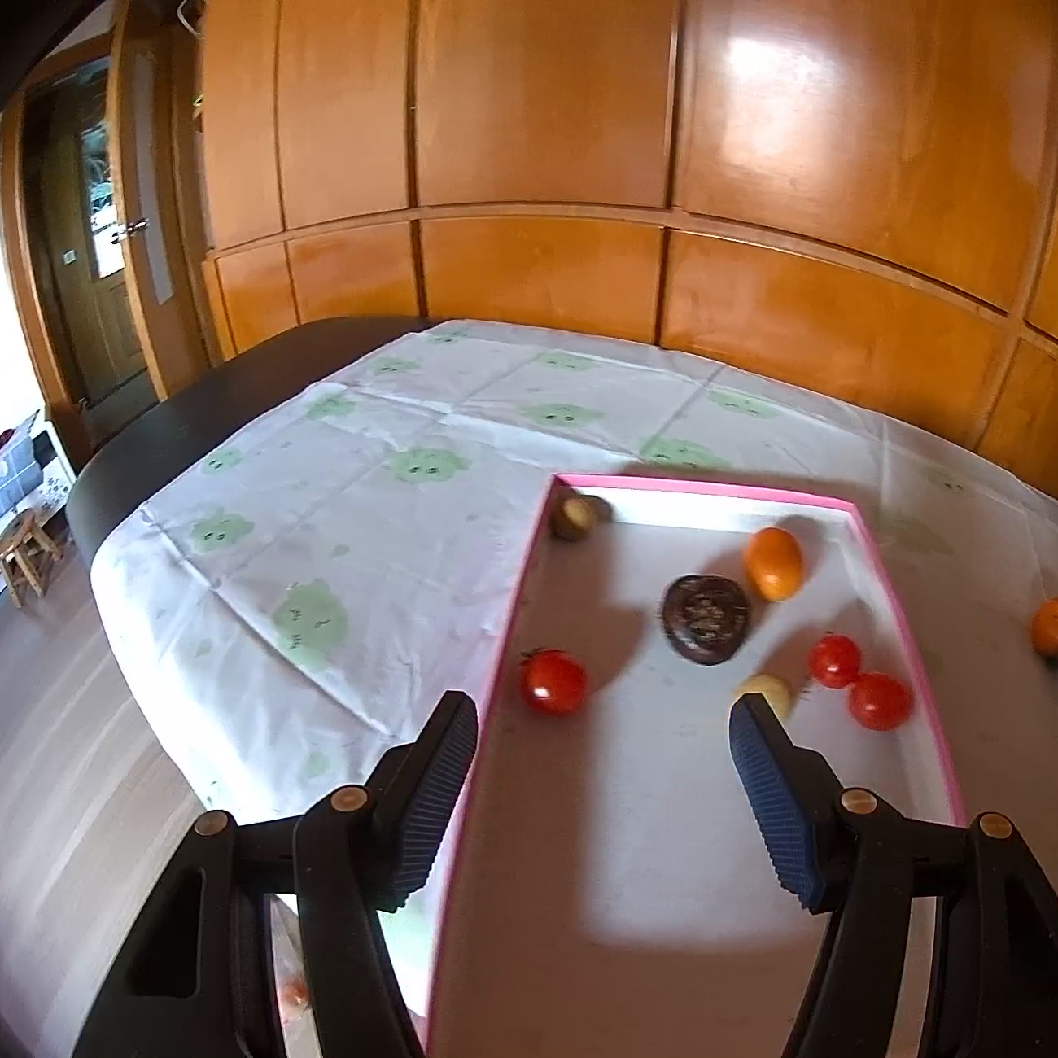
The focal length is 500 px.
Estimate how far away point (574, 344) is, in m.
0.520
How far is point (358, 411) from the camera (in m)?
0.412
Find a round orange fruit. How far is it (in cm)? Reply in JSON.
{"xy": [775, 563], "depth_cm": 24.2}
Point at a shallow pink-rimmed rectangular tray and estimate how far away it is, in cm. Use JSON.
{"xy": [621, 912], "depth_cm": 14.7}
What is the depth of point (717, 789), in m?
0.183
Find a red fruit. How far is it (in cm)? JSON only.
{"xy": [833, 659], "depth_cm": 20.6}
